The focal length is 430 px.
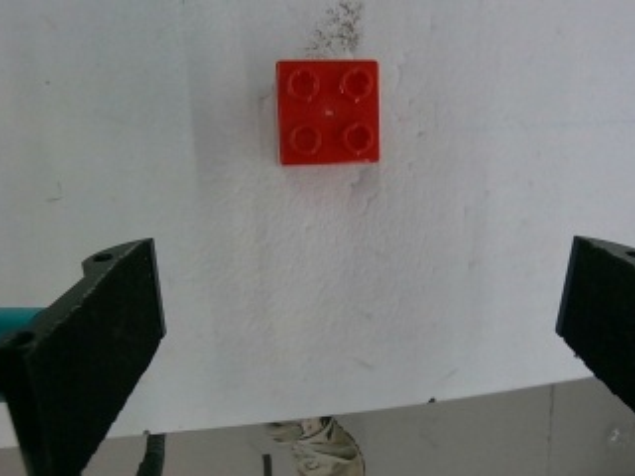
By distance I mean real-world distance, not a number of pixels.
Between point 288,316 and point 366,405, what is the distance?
0.186ft

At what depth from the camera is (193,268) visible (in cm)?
17.5

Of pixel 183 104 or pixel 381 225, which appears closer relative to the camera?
pixel 183 104

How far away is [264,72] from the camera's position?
169 millimetres

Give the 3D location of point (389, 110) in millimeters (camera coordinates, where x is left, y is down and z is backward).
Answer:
(-30, -53, -180)

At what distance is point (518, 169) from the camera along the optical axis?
0.633 feet

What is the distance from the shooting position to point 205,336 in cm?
18.0

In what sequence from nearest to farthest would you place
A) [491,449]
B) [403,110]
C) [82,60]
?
1. [82,60]
2. [403,110]
3. [491,449]

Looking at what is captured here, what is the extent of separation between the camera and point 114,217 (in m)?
0.17

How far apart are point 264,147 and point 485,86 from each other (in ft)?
0.32

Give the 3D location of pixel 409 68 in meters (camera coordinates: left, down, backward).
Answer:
(-0.038, -0.070, -0.179)

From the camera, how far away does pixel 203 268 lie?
0.576 ft

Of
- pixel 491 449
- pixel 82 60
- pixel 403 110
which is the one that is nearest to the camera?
pixel 82 60

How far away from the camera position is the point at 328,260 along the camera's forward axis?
7.25 inches

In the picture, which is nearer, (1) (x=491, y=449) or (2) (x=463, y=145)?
(2) (x=463, y=145)

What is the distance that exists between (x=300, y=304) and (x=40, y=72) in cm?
13.3

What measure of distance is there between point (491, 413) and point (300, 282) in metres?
0.56

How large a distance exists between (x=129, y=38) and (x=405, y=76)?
108 millimetres

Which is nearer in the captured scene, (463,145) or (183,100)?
(183,100)

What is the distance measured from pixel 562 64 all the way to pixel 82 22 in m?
0.20

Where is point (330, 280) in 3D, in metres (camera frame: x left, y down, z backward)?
(-0.005, 0.018, -0.186)

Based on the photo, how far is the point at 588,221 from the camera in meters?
0.20

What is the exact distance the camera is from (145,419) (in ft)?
0.59
